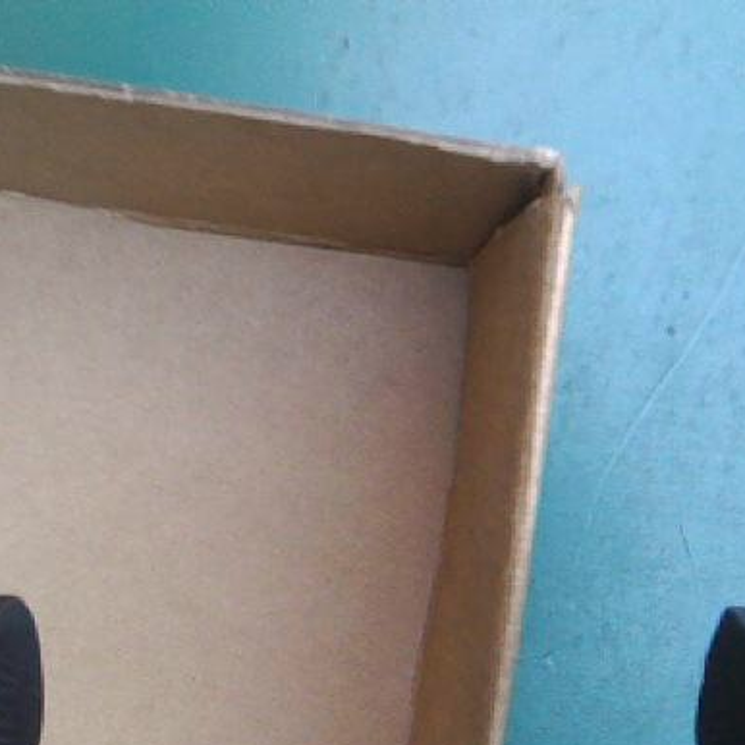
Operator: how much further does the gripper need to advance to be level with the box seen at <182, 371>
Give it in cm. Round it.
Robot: 14 cm
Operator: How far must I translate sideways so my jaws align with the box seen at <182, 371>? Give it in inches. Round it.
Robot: left 2 in
